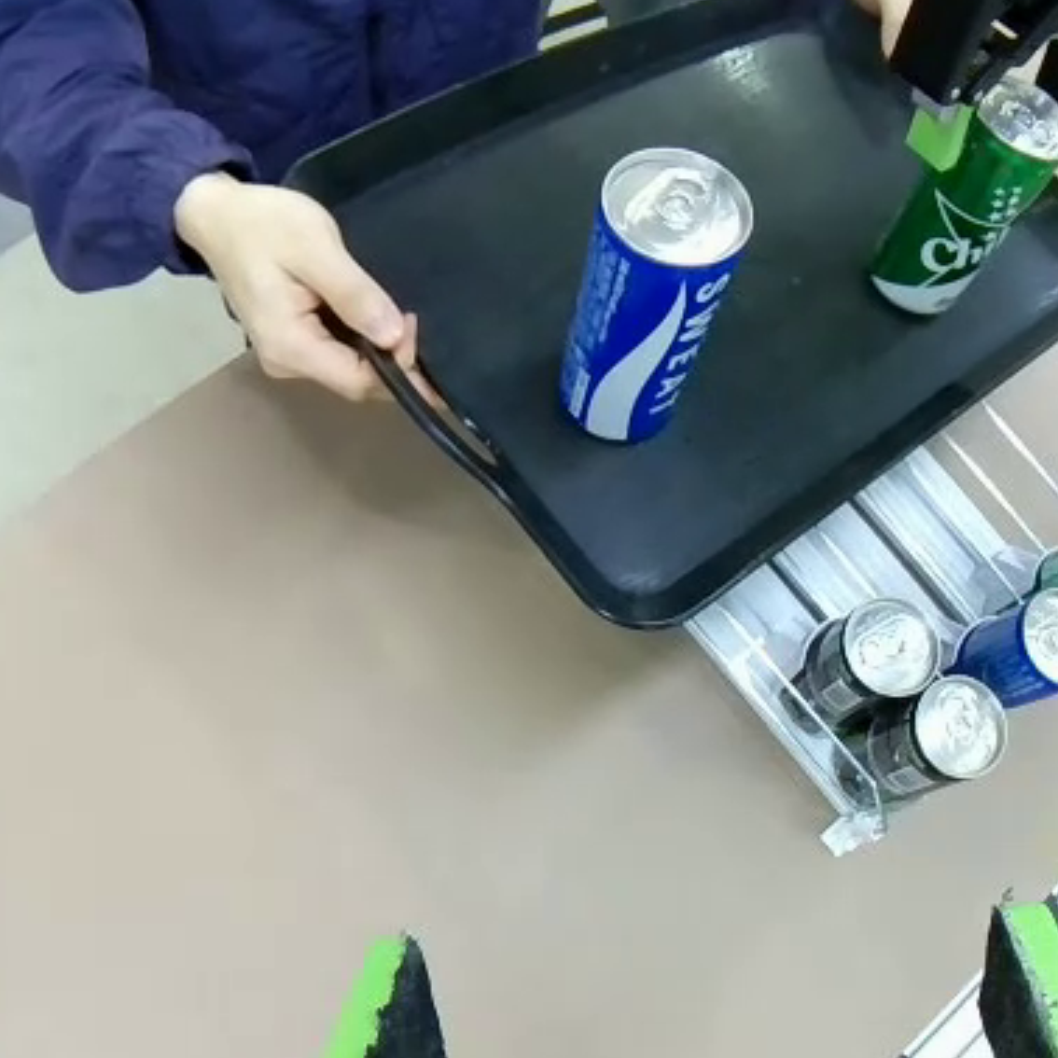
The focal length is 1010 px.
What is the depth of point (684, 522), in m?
0.494
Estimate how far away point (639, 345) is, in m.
0.411
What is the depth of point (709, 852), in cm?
57.6
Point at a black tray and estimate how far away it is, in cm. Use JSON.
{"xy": [460, 194], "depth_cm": 51.3}
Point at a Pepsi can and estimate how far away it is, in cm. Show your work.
Location: (1034, 653)
Edges: (1010, 612), (1052, 695)
Span in the image = √((1052 - 1010)² + (695 - 612)²) = 93 px
True span ≈ 4.8 cm
Depth = focal length · true span / span in the image = 1010 · 4.8 / 93 = 52.1 cm
